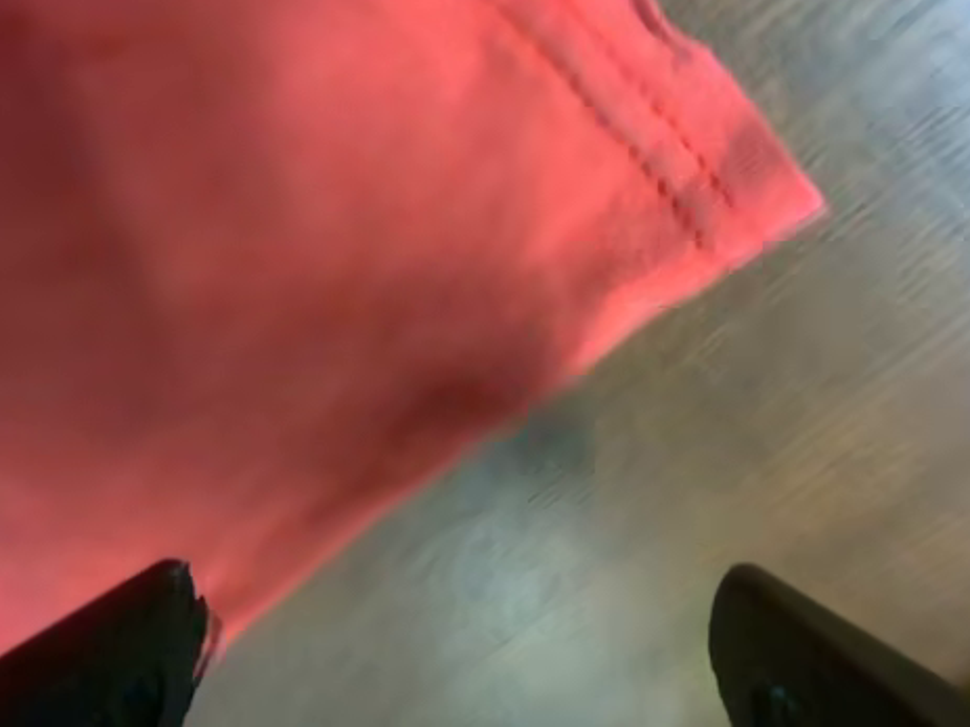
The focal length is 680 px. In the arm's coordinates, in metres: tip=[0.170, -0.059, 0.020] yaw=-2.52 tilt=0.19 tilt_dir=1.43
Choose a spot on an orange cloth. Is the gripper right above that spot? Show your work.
Orange cloth: pixel (231, 223)
Going straight down, the gripper lands at: (479, 441)
Error right in the picture ≈ -0.039 m
Error up in the picture ≈ 0.040 m
Picture right, in the arm's axes = (cos(yaw), sin(yaw)) = (cos(-2.52), sin(-2.52)) = (-0.813, -0.582)
Picture up, in the arm's axes = (-sin(yaw), cos(yaw)) = (0.582, -0.813)
Move = error right × picture right + error up × picture up = -0.039 × (-0.813, -0.582) + 0.040 × (0.582, -0.813) = (0.055, -0.010) m
Target = tip + move = (0.170, -0.059) + (0.055, -0.010) = (0.225, -0.069) m
Length of the move = √(0.055² + (-0.010)²) = 0.056 m
Lined up (within 0.02 m)? 0.056 ≥ 0.02, so no
